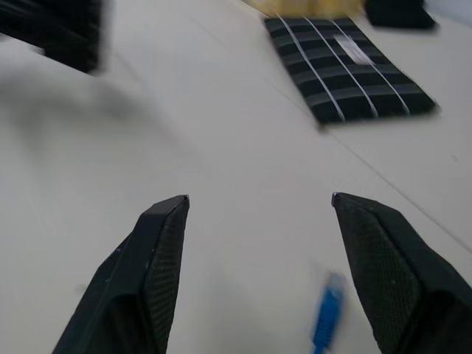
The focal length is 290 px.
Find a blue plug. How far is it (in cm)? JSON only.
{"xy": [330, 313], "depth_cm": 16.2}
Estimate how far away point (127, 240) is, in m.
0.069
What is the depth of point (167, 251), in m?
0.074
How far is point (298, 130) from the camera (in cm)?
27.6
